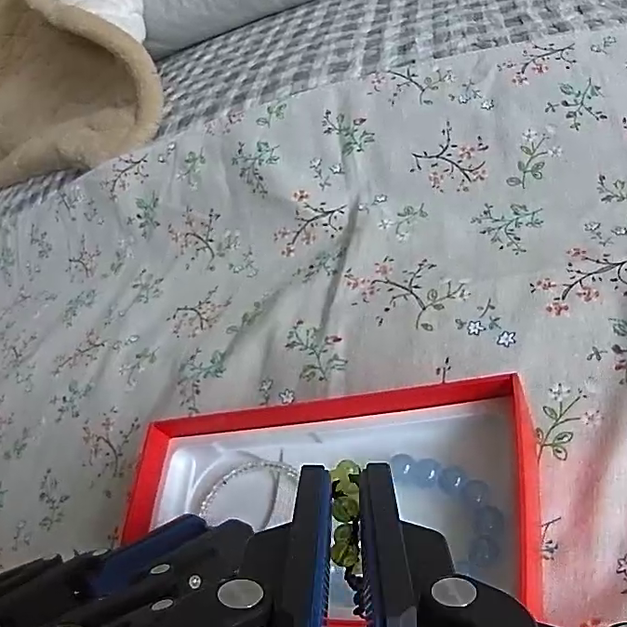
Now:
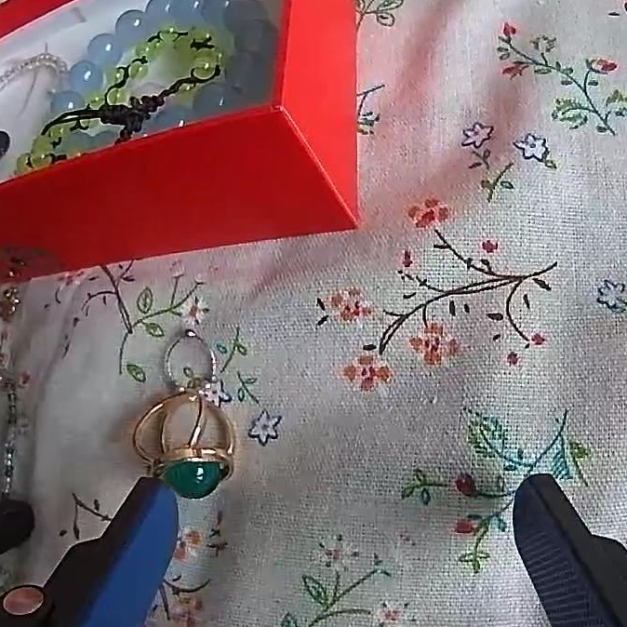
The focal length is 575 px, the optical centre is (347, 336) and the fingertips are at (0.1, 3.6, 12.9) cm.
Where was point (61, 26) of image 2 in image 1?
[297, 440]
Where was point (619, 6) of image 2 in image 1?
out of view
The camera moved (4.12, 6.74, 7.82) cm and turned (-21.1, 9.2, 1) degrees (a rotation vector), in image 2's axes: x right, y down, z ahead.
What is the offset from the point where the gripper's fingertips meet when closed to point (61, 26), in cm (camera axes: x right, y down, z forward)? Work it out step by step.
Match in image 1: (297, 440)
Lens distortion: too large to triangulate
Estimated depth ≈ 16.9 cm
Right of the camera ≈ -10.4 cm
Down from the camera ≈ -11.3 cm
Offset = (right, down, depth) - fingertips = (-10.4, -11.3, 16.9) - (0.1, 3.6, 12.9) = (-10.5, -14.9, 4.0) cm
Would closing now pinch that exact spot? no
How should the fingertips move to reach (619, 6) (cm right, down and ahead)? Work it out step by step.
Match in image 1: out of view, so can't triangulate
Estimated depth ≈ 15.4 cm
Right of the camera ≈ 9.1 cm
Down from the camera ≈ -11.1 cm
Offset = (right, down, depth) - fingertips = (9.1, -11.1, 15.4) - (0.1, 3.6, 12.9) = (9.0, -14.7, 2.5) cm
Would closing now pinch that exact spot? no
